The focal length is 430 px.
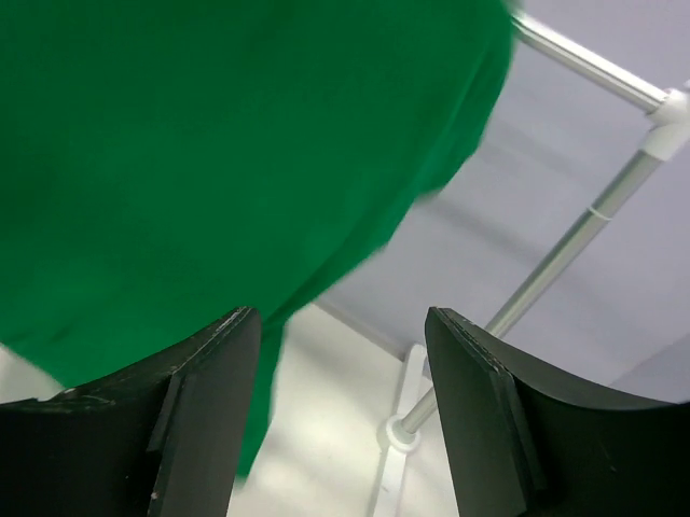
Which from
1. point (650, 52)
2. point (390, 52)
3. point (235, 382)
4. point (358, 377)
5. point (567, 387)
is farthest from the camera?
point (358, 377)

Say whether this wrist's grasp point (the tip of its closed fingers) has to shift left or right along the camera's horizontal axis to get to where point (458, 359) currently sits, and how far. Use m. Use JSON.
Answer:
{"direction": "right", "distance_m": 0.030}

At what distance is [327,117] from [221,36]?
0.069 meters

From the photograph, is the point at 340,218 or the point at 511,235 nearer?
the point at 340,218

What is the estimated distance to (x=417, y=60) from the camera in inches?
9.03

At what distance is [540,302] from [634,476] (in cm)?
64.9

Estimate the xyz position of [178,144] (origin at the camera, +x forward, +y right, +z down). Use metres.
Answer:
(0.246, -0.095, -0.065)

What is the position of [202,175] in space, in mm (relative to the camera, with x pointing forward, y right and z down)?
(256, -84, -49)

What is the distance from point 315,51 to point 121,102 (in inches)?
4.35

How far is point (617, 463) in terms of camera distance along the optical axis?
0.051 metres

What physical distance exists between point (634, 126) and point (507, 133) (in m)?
0.139

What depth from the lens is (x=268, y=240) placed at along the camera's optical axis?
278 millimetres

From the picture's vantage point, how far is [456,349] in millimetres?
110

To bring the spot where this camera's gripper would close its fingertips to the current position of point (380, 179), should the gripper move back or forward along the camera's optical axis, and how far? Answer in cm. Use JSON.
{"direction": "forward", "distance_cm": 11.4}

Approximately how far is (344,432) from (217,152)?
477 mm

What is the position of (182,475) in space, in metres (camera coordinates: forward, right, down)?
(0.082, -0.031, 0.042)

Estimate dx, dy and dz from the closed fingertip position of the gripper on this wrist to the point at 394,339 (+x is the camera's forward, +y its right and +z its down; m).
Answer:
(0.628, 0.096, 0.131)

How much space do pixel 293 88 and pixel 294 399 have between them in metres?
0.480

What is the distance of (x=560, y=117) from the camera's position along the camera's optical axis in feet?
1.684

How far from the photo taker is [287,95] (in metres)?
0.236

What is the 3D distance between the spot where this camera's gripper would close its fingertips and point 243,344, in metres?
0.036

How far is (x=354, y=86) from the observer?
0.772 feet

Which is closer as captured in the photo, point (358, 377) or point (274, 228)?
point (274, 228)

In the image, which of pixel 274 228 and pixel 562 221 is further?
pixel 562 221

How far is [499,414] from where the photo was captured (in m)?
0.080

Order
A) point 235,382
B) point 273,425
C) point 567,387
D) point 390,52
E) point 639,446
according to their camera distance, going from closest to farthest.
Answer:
point 639,446 → point 567,387 → point 235,382 → point 390,52 → point 273,425

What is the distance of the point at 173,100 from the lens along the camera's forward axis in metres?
0.233
